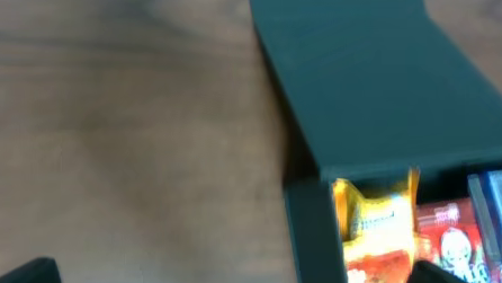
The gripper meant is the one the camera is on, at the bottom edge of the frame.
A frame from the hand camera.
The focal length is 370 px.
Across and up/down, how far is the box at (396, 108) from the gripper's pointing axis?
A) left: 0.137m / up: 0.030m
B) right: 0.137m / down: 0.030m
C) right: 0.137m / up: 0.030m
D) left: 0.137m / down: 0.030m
B) right: 0.137m / down: 0.030m
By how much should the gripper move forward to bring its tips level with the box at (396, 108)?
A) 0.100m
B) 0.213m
B) 0.213m
